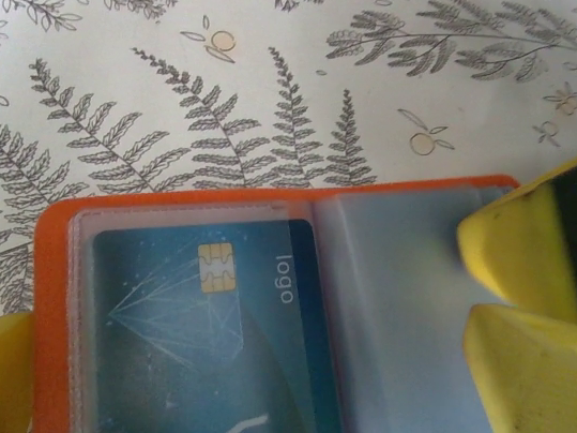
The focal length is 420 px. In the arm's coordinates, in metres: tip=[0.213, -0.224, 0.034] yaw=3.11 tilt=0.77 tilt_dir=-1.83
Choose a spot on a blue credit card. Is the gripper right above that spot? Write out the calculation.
Blue credit card: pixel (192, 338)
Spot straight below the gripper: (253, 328)
Offset right in the picture ≈ -0.014 m
Offset up in the picture ≈ -0.001 m
Picture right, in the arm's axes = (cos(yaw), sin(yaw)) = (cos(3.11), sin(3.11)) = (-1.000, 0.032)
Picture up, in the arm's axes = (-sin(yaw), cos(yaw)) = (-0.032, -1.000)
Move = offset right · picture right + offset up · picture up = -0.014 · (-1.000, 0.032) + (-0.001) · (-0.032, -1.000) = (0.014, 0.001) m
Goal = tip + move = (0.213, -0.224) + (0.014, 0.001) = (0.227, -0.223) m
Distance to move = √(0.014² + 0.001²) = 0.014 m
Lined up (within 0.02 m)? 0.014 < 0.02, so yes
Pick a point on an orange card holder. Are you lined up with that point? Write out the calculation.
Orange card holder: pixel (52, 284)
Spot straight below the gripper: (253, 328)
Offset right in the picture ≈ -0.044 m
Offset up in the picture ≈ 0.010 m
Picture right, in the arm's axes = (cos(yaw), sin(yaw)) = (cos(3.11), sin(3.11)) = (-1.000, 0.032)
Picture up, in the arm's axes = (-sin(yaw), cos(yaw)) = (-0.032, -1.000)
Move = offset right · picture right + offset up · picture up = -0.044 · (-1.000, 0.032) + 0.010 · (-0.032, -1.000) = (0.044, -0.011) m
Goal = tip + move = (0.213, -0.224) + (0.044, -0.011) = (0.257, -0.235) m
Distance to move = √(0.044² + (-0.011)²) = 0.045 m
Lined up (within 0.02 m)? 0.045 ≥ 0.02, so no
